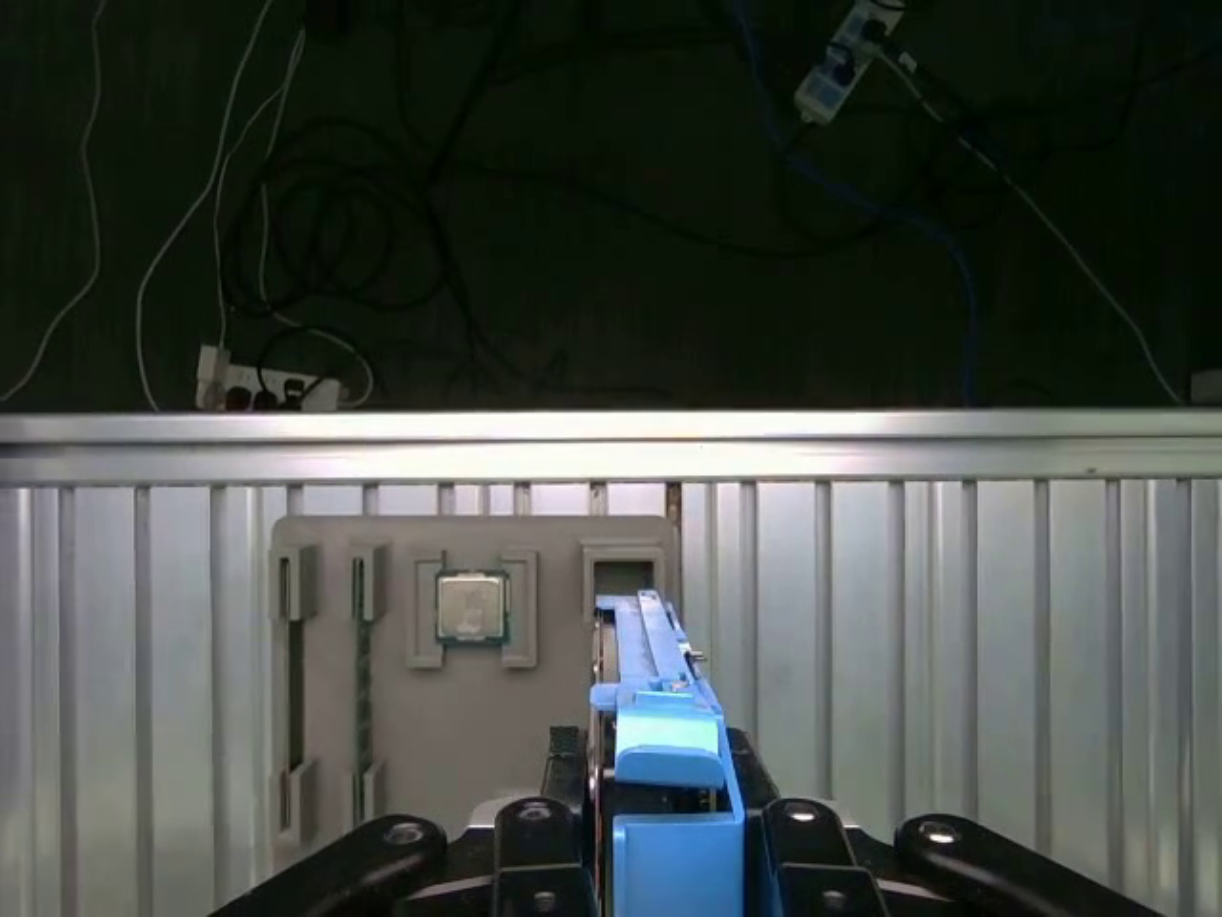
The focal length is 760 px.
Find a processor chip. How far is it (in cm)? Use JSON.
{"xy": [472, 600], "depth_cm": 37.7}
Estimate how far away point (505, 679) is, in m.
0.387
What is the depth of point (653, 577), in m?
0.365
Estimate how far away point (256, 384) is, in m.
1.214
